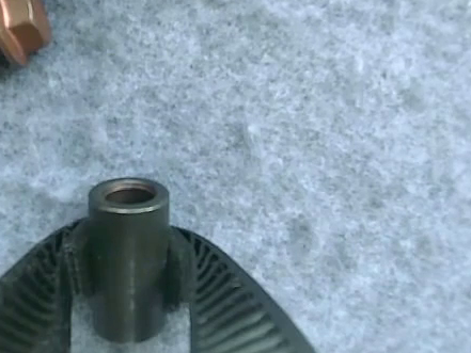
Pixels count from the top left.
Check whether the width of the black sleeve at pixel (x=127, y=253) is under 1 centimetre. -> no
Report the longest visible dimension of the black sleeve at pixel (x=127, y=253). -> approx. 4 centimetres
